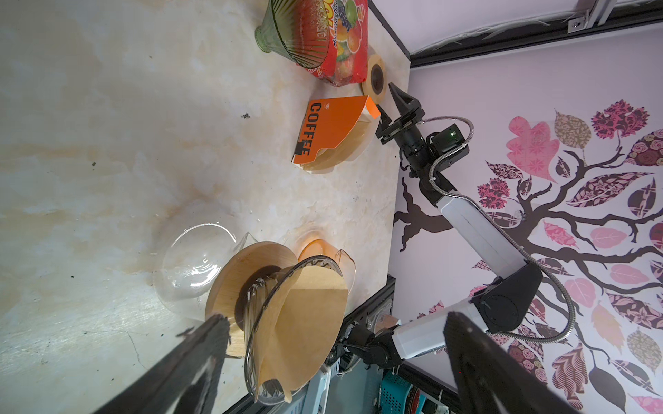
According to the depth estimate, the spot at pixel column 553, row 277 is 17.7 in from the camera.
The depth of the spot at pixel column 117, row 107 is 8.4 in.
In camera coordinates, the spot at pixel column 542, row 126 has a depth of 24.2 in.
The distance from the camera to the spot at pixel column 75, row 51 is 7.5 in.
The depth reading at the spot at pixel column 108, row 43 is 8.1 in.
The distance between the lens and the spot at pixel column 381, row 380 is 34.4 in.
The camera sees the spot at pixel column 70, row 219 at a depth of 7.9 in.
